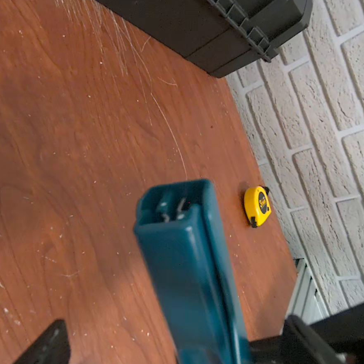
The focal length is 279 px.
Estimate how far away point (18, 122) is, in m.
0.220
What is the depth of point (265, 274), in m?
0.464
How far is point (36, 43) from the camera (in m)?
0.251
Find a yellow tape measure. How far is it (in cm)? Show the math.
Location: (257, 206)
Opposite edges: (254, 187), (260, 225)
Size in the image = sqrt((260 - 254)^2 + (225 - 187)^2) = 38 px
True size ≈ 6.0 cm
Depth = focal length * true size / size in the image = 279 * 6.0 / 38 = 44.1 cm
